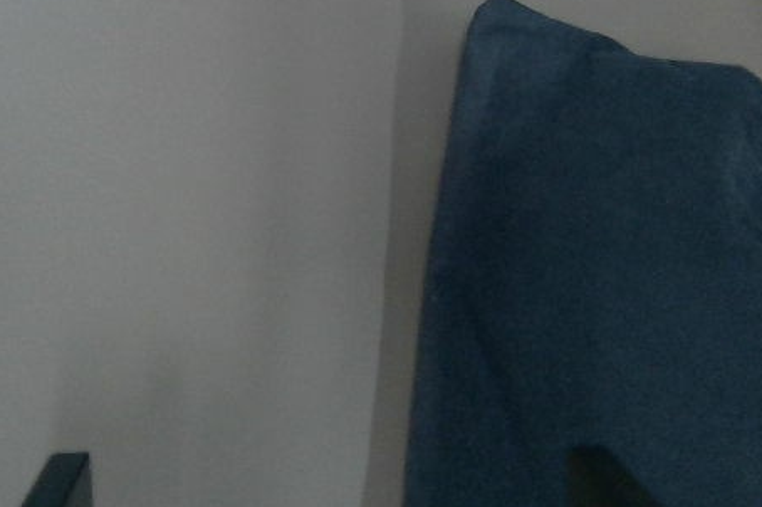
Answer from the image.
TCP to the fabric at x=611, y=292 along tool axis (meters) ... 0.102
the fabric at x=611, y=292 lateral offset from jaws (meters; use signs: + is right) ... 0.103
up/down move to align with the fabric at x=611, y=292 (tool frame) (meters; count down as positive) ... -0.008
